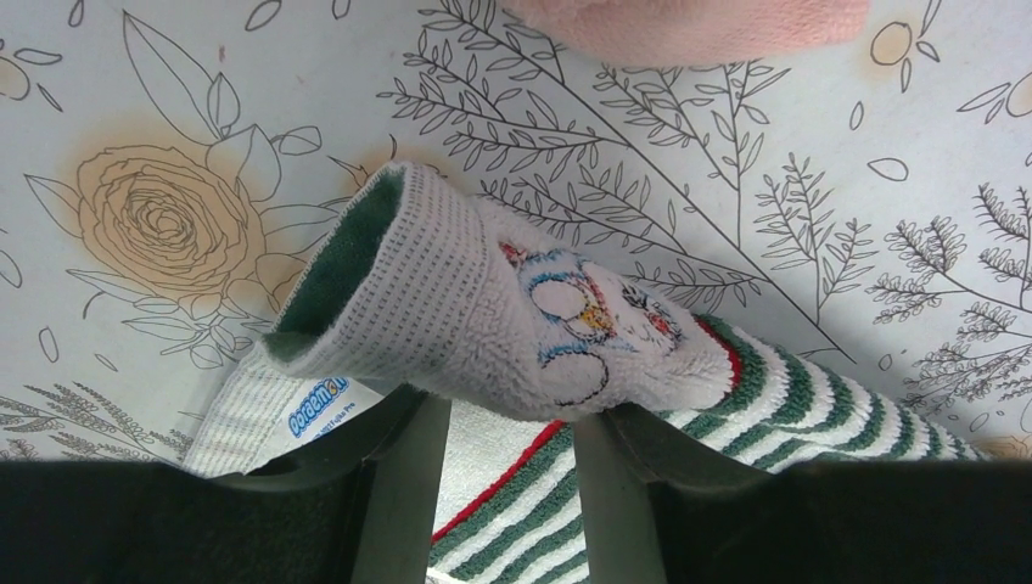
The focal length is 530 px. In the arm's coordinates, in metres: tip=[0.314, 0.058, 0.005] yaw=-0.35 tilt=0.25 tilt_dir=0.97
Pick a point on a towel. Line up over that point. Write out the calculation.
Towel: pixel (650, 33)
Where the gripper would land: (508, 357)
Error right in the picture ≈ 0.027 m
Error up in the picture ≈ 0.086 m
Picture right, in the arm's axes = (cos(yaw), sin(yaw)) = (cos(-0.35), sin(-0.35)) = (0.939, -0.343)
Picture up, in the arm's axes = (-sin(yaw), cos(yaw)) = (0.343, 0.939)
Move = error right × picture right + error up × picture up = 0.027 × (0.939, -0.343) + 0.086 × (0.343, 0.939) = (0.055, 0.071) m
New position = tip + move = (0.314, 0.058) + (0.055, 0.071) = (0.369, 0.129) m
Distance to move = √(0.055² + 0.071²) = 0.090 m
Lined up before moving (within 0.02 m)? 0.090 ≥ 0.02, so no
